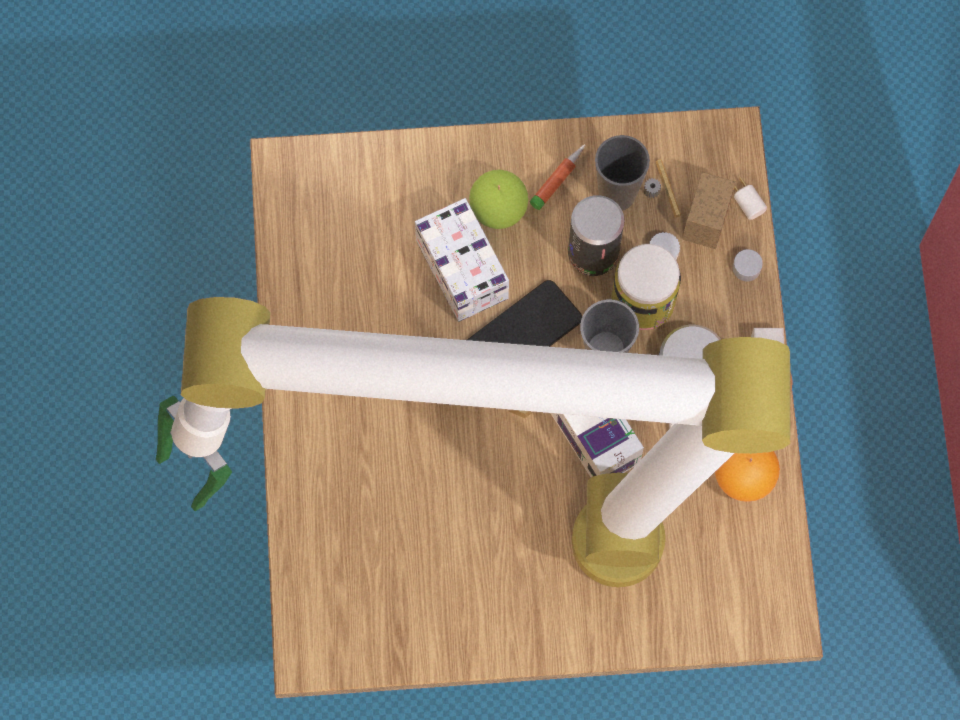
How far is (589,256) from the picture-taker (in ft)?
9.883

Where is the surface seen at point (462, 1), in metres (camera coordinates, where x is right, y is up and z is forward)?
(-0.028, 0.579, 3.872)

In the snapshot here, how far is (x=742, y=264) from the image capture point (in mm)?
3066

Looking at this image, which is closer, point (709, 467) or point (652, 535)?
point (709, 467)

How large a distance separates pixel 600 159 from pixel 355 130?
84.7 cm

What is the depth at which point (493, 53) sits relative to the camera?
3.844 metres

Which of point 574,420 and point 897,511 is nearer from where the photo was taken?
point 574,420

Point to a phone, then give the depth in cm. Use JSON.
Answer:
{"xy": [533, 319], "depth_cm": 305.6}

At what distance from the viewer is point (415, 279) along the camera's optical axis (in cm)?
308.1

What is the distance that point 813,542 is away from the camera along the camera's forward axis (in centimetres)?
359.6

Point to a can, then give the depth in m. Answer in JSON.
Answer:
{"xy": [595, 235], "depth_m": 2.969}

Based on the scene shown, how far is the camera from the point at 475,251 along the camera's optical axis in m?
3.017

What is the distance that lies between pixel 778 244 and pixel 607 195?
750 mm

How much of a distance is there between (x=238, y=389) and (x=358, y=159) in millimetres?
735

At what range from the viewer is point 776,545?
2.973m

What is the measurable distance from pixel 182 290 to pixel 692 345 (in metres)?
1.016

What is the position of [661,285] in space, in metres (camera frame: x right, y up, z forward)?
(0.225, 0.092, 2.964)

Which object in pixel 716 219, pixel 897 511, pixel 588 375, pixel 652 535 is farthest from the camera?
pixel 897 511

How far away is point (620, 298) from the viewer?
299.3 cm
